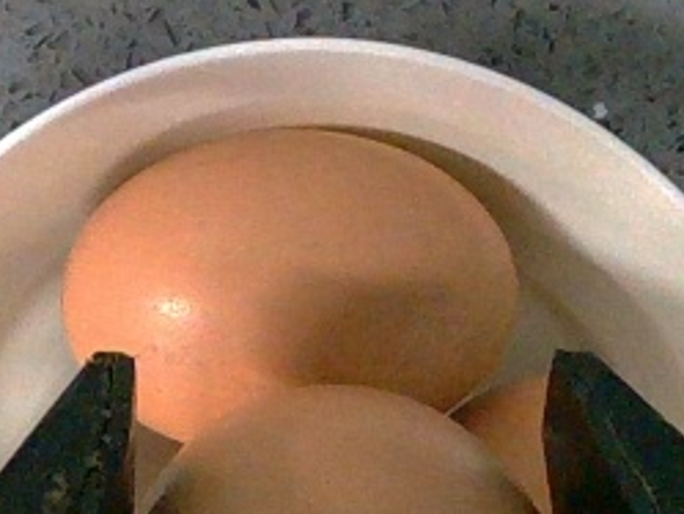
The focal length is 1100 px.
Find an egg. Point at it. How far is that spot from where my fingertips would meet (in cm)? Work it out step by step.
Where the fingertips would meet: at (312, 391), depth: about 10.0 cm
Egg: at (284, 257), depth: about 12.5 cm
Ahead = object depth - fingertip depth = 12.5 - 10.0 = 2.5 cm
Right of the fingertips: about -0.1 cm
Down from the fingertips: about -1.0 cm
Total distance = sqrt(ahead^2 + right^2 + down^2) = sqrt(2.5^2 + (-0.1)^2 + (-1.0)^2) = 2.7 cm
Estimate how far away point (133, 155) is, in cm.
13.4
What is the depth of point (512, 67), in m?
0.17
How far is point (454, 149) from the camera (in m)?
0.14
